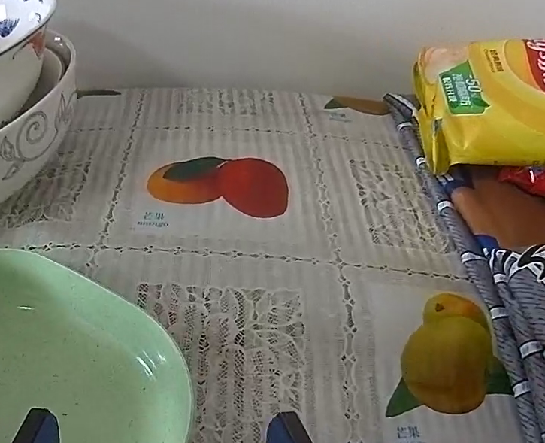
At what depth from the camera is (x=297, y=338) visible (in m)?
0.21

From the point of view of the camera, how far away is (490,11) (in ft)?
1.14

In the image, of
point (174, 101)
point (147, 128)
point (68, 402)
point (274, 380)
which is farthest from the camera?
point (174, 101)

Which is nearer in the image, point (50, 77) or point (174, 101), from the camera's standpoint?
point (50, 77)

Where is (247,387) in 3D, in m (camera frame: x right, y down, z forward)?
(-0.009, 0.070, 0.189)

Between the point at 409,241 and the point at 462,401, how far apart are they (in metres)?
0.10

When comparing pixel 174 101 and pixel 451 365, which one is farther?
pixel 174 101

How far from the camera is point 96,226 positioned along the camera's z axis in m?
0.24

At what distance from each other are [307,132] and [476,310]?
168 mm

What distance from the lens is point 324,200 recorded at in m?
0.28

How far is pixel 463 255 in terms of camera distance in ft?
0.84

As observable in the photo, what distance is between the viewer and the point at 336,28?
352mm

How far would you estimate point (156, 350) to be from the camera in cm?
17.4

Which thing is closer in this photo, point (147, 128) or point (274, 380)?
point (274, 380)

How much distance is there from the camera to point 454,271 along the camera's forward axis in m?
0.25

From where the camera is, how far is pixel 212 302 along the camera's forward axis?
0.708 feet

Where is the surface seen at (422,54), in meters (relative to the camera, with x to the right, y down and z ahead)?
(0.117, -0.127, 0.324)

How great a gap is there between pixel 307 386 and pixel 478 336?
96mm

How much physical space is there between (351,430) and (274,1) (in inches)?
11.78

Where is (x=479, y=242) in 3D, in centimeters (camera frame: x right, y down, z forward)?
(12.6, 0.8, 26.1)

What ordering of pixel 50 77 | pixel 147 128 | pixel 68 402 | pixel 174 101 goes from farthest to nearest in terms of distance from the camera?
pixel 174 101, pixel 147 128, pixel 50 77, pixel 68 402

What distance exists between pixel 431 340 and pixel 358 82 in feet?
0.79

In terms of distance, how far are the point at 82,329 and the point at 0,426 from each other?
5.9cm
